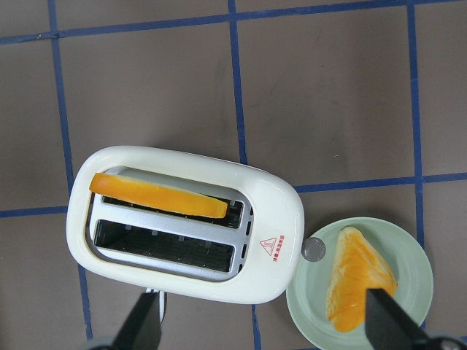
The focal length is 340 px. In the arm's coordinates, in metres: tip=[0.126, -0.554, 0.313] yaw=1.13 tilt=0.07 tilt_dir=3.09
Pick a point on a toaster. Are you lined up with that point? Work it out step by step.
Toaster: pixel (238, 257)
Spot straight below the gripper: (253, 233)
Gap right in the image ≈ -0.013 m
Gap up in the image ≈ -0.023 m
Image right, in the arm's axes = (cos(yaw), sin(yaw)) = (cos(1.13), sin(1.13)) = (0.427, 0.904)
Image up, in the arm's axes = (-sin(yaw), cos(yaw)) = (-0.904, 0.427)
Move = gap right · image right + gap up · image up = -0.013 · (0.427, 0.904) + (-0.023) · (-0.904, 0.427) = (0.015, -0.022) m
Target = tip + move = (0.126, -0.554) + (0.015, -0.022) = (0.141, -0.576) m
Length of the move = √(0.015² + (-0.022)²) = 0.027 m
Lined up (within 0.02 m)? 0.027 ≥ 0.02, so no
